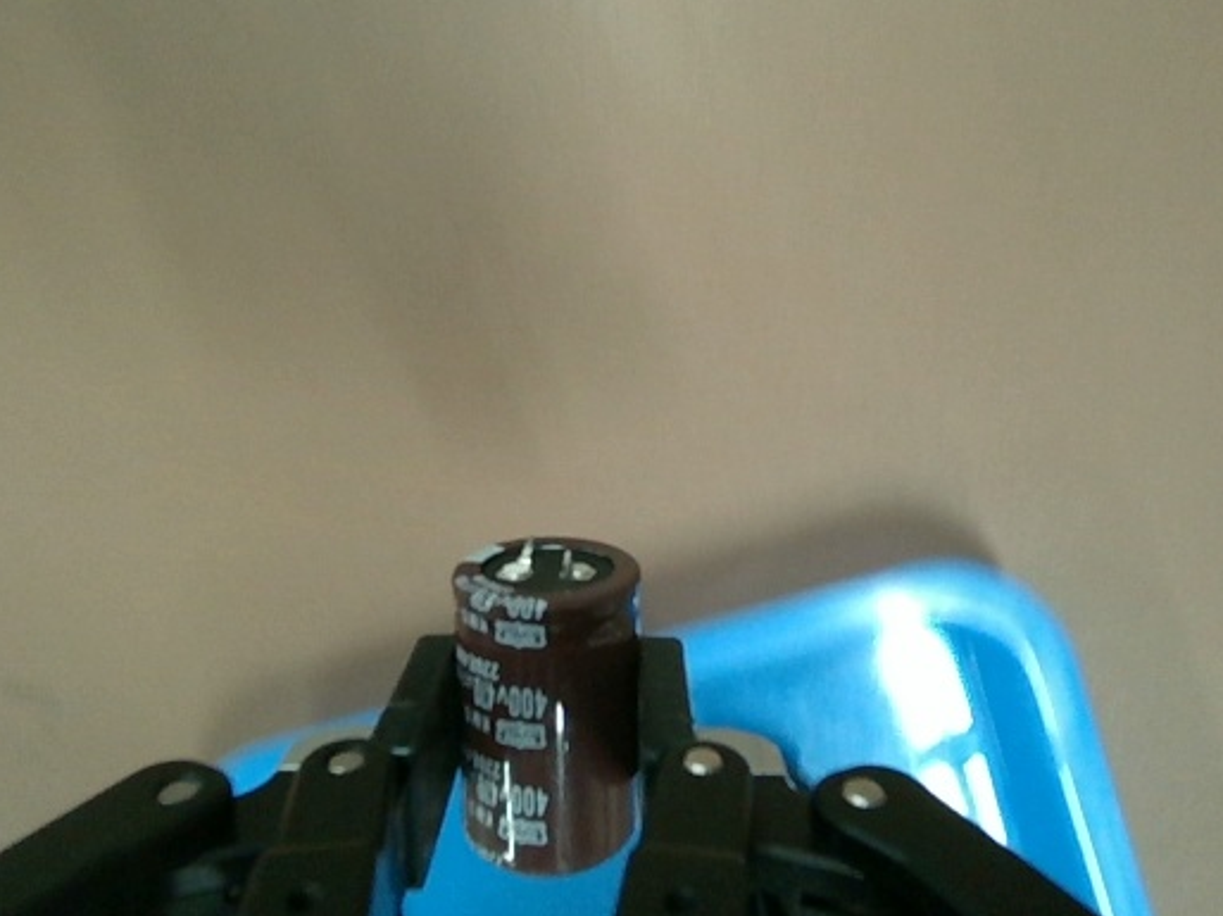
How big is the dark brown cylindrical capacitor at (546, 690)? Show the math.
True size ≈ 5.1 cm
Opposite edges: (546, 538), (546, 874)
Apparent size = 874 − 538 = 336 px
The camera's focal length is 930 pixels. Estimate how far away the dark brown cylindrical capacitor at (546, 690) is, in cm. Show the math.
Distance from the camera = focal length × true size ÷ apparent size = 930 × 5.1 ÷ 336 = 14.1 cm
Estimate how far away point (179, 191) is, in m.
0.288
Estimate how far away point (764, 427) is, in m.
0.278
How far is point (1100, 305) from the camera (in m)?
0.267
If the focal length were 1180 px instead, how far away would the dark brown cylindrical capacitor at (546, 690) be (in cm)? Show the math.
Distance from the camera = focal length × true size ÷ apparent size = 1180 × 5.1 ÷ 336 = 17.9 cm
